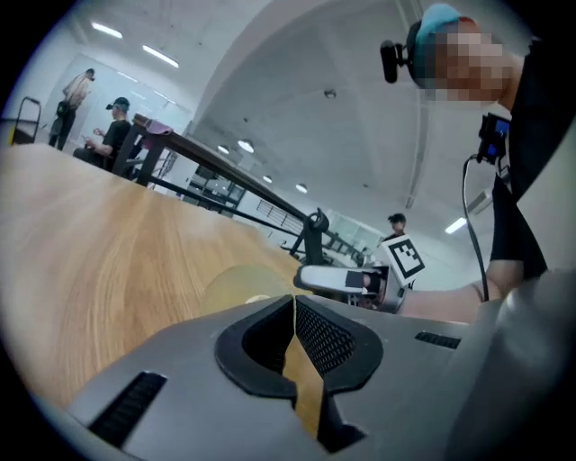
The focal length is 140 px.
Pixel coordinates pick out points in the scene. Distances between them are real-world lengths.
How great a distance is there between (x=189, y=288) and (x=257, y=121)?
5.162 meters

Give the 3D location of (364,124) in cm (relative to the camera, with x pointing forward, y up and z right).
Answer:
(231.9, 227.6, 159.6)

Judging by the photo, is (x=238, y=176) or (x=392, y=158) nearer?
(x=238, y=176)

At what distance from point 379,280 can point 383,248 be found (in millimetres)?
44

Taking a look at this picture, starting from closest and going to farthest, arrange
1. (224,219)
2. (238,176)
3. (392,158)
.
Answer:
1. (224,219)
2. (238,176)
3. (392,158)

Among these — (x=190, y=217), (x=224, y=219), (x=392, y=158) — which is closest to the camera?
(x=190, y=217)

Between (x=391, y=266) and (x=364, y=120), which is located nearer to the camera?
(x=391, y=266)

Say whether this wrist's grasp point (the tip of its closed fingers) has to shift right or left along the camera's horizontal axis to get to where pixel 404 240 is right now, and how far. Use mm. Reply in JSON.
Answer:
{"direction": "right", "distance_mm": 162}

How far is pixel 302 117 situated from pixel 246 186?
11.274 feet

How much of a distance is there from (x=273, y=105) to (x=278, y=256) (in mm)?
4135

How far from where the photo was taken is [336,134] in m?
3.048

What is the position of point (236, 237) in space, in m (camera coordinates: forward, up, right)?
(0.507, -0.033, -0.217)

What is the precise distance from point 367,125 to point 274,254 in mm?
3396

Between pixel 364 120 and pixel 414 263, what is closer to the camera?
pixel 414 263

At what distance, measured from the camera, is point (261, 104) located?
2955mm

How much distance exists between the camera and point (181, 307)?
0.444ft

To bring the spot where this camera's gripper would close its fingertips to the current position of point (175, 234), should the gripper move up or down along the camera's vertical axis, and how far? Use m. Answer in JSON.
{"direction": "up", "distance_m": 0.039}

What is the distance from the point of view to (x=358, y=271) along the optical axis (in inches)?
5.99

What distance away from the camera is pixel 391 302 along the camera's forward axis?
128 mm

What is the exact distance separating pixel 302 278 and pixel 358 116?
347.5 centimetres

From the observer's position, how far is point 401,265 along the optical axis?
0.483 ft

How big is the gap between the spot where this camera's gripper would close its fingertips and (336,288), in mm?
58

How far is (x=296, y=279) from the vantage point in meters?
0.159

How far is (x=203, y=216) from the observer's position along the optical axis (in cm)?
50.8

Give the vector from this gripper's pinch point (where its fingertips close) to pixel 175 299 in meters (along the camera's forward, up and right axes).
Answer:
(0.030, -0.044, -0.167)

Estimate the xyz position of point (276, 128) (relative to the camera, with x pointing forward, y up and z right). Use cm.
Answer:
(378.5, 324.9, -48.4)

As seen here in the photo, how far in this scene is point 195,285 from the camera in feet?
0.610
